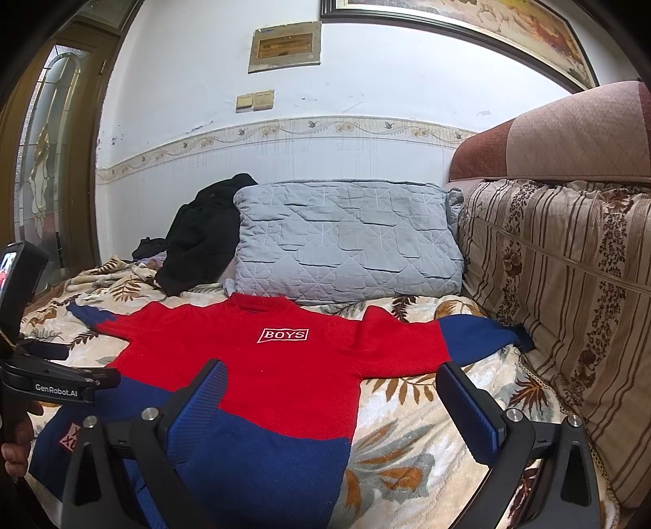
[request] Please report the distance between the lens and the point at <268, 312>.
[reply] Roughly 512mm.
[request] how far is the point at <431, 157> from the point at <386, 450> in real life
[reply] They're about 993mm apart.
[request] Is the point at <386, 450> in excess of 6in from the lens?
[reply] Yep
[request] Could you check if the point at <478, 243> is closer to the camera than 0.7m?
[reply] Yep
